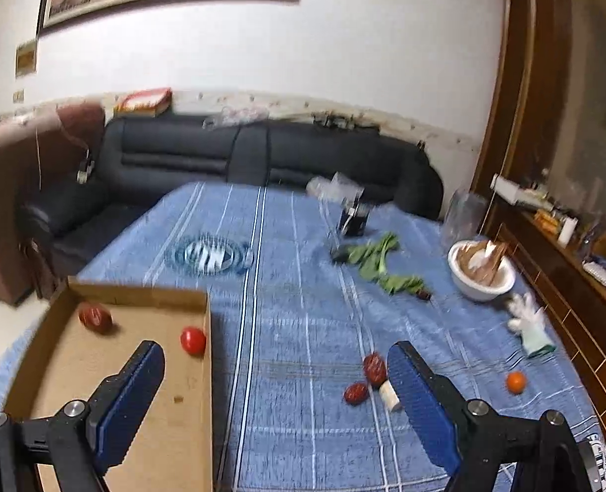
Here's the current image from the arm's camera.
What distance is the red tomato seen at [193, 341] from the camera at?
~31.1 centimetres

What is the true 3D distance from the white glove seen at [530, 324] to the black sofa seen at [254, 163]?
~126.8 centimetres

the depth at the white glove seen at [530, 324]?
~42.6 centimetres

depth of the white bowl seen at [481, 275]
~50.5 centimetres

Depth of the dark cup seen at [353, 221] from the viewer?
~63.1 centimetres

Length of the straight line joining the point at [183, 154] and the small orange seen at [516, 380]?
~153.3 centimetres

Tell me which of the black sofa seen at [254, 163] and the small orange seen at [516, 380] sits nearer to the lens.
the small orange

